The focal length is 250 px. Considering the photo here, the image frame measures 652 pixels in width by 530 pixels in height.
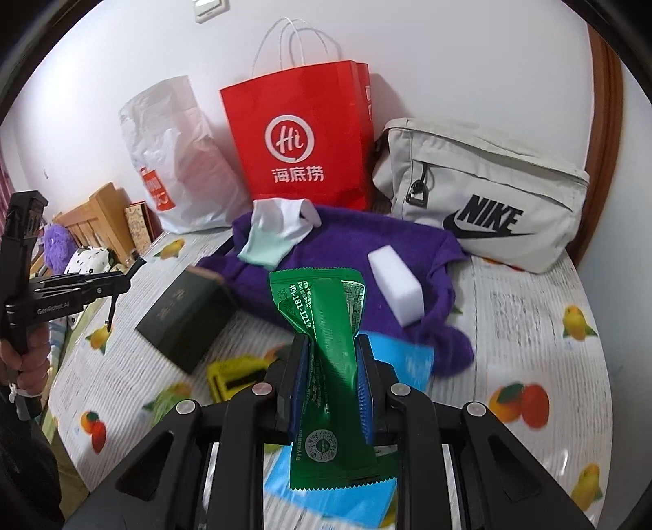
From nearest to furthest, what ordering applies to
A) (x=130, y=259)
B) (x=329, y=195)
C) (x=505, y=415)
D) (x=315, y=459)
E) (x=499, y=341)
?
(x=315, y=459)
(x=505, y=415)
(x=499, y=341)
(x=329, y=195)
(x=130, y=259)

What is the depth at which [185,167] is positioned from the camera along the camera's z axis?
363 millimetres

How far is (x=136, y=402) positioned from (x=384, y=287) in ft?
1.16

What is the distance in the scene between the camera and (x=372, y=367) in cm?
8.9

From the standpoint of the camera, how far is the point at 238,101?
0.32 meters

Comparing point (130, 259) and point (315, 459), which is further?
point (130, 259)

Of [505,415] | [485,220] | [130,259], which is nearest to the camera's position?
[505,415]

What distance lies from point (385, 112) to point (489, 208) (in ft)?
0.86

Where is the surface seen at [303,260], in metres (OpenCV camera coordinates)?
(-0.041, -0.024, 0.374)

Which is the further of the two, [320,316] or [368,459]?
[320,316]

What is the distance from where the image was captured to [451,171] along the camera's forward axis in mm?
289

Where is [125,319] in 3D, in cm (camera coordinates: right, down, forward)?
(-36.7, 7.7, 33.2)

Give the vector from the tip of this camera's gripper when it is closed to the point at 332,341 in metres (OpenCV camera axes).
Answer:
(0.000, -0.008, -0.019)

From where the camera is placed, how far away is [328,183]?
399 mm

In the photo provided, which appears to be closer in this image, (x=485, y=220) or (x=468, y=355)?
(x=468, y=355)

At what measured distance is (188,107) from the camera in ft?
1.04

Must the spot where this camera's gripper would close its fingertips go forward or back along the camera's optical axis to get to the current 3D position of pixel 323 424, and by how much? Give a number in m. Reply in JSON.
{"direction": "back", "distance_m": 0.042}

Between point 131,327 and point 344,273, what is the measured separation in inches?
15.59

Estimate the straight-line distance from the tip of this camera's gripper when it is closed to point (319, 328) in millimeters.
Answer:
21

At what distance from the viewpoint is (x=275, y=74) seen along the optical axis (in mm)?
281

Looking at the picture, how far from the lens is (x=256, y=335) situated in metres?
0.29

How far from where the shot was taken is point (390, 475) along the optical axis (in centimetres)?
7.6

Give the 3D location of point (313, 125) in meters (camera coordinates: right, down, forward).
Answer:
(-0.026, -0.228, 0.331)

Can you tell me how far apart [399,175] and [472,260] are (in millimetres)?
171

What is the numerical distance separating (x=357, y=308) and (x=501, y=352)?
217mm

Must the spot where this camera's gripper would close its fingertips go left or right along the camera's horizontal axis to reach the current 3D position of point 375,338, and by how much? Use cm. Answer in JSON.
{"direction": "right", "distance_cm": 3.7}

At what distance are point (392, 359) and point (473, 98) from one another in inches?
17.95
